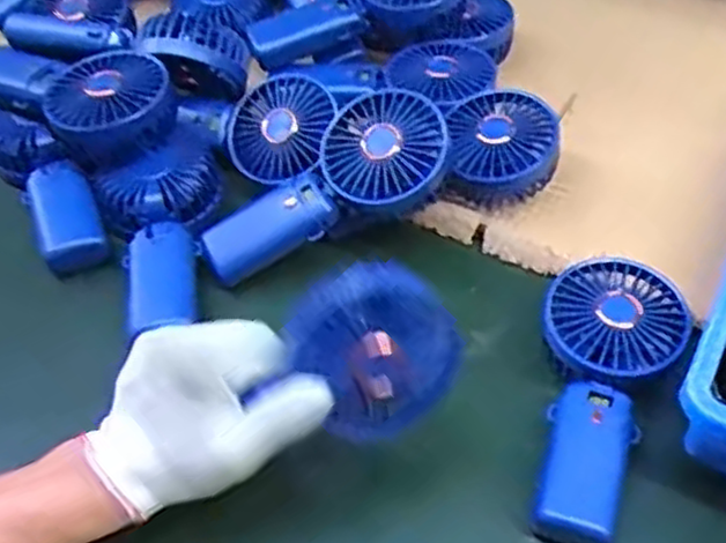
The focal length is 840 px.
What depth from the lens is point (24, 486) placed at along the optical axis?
42.2cm

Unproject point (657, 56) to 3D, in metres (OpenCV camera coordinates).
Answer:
(0.295, -0.216, 0.829)

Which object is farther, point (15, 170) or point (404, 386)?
point (15, 170)

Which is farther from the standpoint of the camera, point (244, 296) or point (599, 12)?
point (599, 12)

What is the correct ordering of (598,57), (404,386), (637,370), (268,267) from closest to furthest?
1. (404,386)
2. (637,370)
3. (268,267)
4. (598,57)

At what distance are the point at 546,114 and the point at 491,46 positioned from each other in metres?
0.121

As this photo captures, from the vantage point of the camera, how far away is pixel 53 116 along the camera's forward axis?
590mm

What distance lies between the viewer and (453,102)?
2.024ft

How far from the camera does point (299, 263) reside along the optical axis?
0.591m

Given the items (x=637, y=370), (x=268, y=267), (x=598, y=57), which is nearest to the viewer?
(x=637, y=370)

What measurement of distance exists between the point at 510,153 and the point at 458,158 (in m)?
0.039

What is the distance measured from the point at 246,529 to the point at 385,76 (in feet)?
1.180

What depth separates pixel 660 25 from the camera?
32.78 inches

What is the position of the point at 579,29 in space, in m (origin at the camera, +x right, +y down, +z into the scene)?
(0.221, -0.247, 0.847)

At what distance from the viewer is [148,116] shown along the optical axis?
2.008 ft

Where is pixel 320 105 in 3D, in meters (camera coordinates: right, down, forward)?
(-0.032, -0.125, 0.634)

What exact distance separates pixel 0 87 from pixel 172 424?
1.251ft

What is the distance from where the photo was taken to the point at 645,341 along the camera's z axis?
501mm

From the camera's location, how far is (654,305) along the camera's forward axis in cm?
51.4

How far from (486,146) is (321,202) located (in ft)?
0.407

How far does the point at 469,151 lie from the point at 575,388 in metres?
0.191

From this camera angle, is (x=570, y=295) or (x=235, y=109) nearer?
(x=570, y=295)

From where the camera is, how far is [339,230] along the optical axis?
58.8 centimetres
